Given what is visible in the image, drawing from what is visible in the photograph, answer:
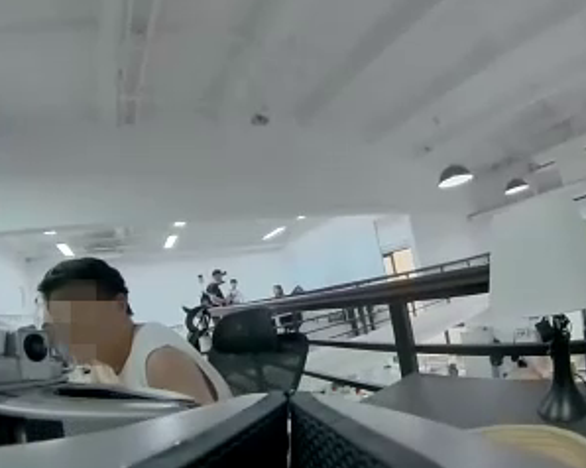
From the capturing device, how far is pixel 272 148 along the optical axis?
12.760 feet

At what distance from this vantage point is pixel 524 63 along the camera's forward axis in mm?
2944

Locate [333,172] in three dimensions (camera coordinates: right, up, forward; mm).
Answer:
(571, 883, 4204)

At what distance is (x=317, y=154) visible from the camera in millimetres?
4131

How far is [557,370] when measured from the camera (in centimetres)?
43.0

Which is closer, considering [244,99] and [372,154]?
[244,99]

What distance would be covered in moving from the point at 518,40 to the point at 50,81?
4954 mm

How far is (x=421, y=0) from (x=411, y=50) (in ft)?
2.118

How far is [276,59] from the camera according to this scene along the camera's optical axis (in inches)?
113.25

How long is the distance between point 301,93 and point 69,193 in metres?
2.966

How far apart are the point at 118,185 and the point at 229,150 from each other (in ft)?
4.574

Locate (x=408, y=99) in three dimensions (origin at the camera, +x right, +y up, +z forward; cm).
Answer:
(152.9, 181.6, 372.4)

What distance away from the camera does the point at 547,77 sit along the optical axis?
10.196ft

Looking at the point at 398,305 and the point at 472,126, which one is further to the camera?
the point at 472,126

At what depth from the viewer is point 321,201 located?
411.7 centimetres

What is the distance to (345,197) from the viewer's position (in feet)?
13.975

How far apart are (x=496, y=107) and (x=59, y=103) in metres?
5.610

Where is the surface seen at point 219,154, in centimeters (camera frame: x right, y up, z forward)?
(-91.3, 99.8, 362.8)

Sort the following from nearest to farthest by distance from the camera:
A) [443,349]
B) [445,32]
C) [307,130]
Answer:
[443,349] → [445,32] → [307,130]

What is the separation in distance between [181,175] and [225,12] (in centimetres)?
186.8

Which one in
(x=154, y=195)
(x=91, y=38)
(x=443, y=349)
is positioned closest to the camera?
(x=443, y=349)

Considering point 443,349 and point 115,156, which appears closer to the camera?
point 443,349

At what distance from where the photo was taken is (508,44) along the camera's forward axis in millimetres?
2701
